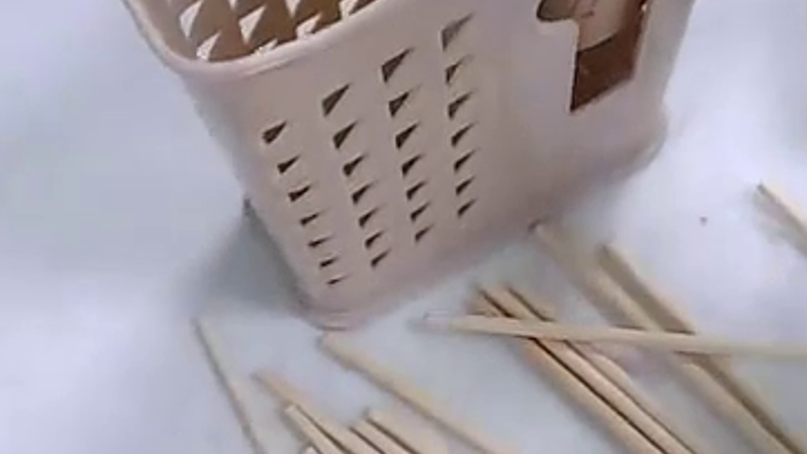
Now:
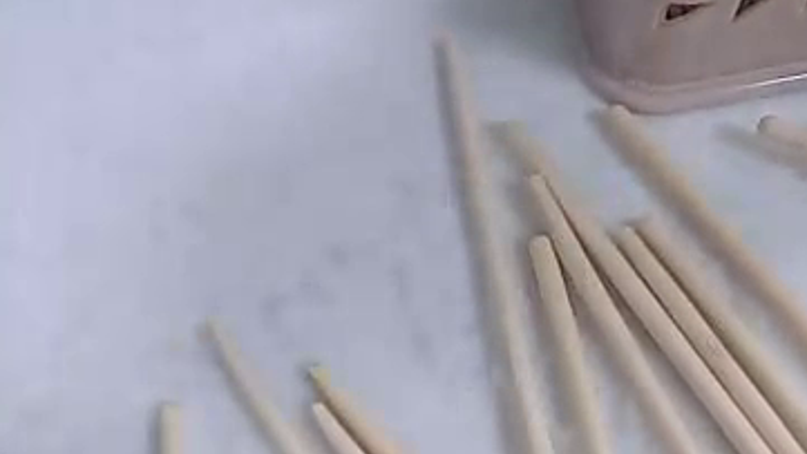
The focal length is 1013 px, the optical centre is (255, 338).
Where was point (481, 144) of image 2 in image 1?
[247, 390]
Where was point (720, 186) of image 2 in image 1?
[416, 367]
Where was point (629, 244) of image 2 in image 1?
[366, 431]
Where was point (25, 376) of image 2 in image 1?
out of view
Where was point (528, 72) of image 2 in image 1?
[263, 325]
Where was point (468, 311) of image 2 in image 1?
out of view
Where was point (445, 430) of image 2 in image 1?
out of view
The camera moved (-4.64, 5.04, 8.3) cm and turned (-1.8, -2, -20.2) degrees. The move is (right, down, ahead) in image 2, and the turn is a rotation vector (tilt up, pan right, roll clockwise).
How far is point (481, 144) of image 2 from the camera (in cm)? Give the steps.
In image 1: (247, 390)
Lens distortion: small
With the camera's turn undone = (247, 390) rotated by (1.8, 2, 20.2) degrees = (270, 359)
Disparity in y = 359 - 144 = 215 px
Pixels from centre = 359 - 338 = 21 px
Depth = (focal length * move down - pixels from centre * move ahead) / disparity = (1013 * 5.04 - 21 * 8.3) / 215 = (5105.52 - 174.3) / 215 = 4931.22 / 215 = 22.9 cm
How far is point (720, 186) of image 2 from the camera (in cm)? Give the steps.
In image 1: (416, 367)
Lens distortion: small
With the camera's turn undone = (416, 367) rotated by (1.8, 2, 20.2) degrees = (437, 396)
Disparity in x = 437 - 720 = -283 px
Pixels from centre = 437 - 255 = 182 px
Depth = (focal length * move right - pixels from centre * move ahead) / disparity = (1013 * (-4.64) - 182 * 8.3) / (-283) = (-4700.32 - 1510.6) / (-283) = -6210.92 / (-283) = 21.9 cm
